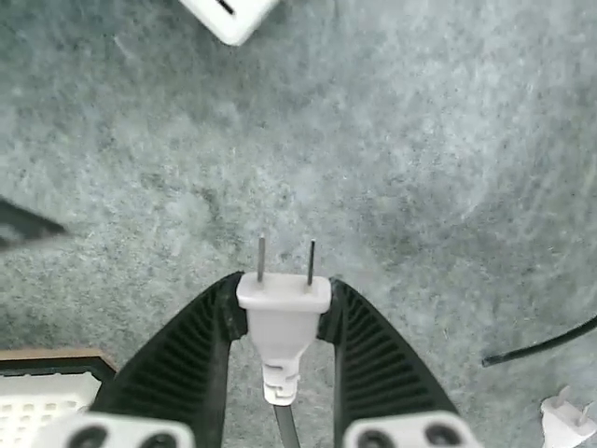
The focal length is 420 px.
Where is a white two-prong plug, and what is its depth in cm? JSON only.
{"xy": [284, 305], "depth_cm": 11.0}
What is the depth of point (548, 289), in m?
0.20
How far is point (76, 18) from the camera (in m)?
0.15
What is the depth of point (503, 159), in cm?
17.5
